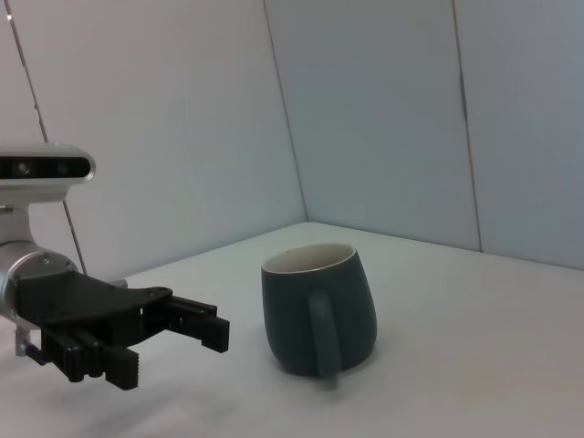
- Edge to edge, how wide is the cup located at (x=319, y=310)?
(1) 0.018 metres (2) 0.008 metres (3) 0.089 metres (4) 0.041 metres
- 3
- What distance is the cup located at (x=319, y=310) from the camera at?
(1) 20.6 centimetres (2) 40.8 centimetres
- 2
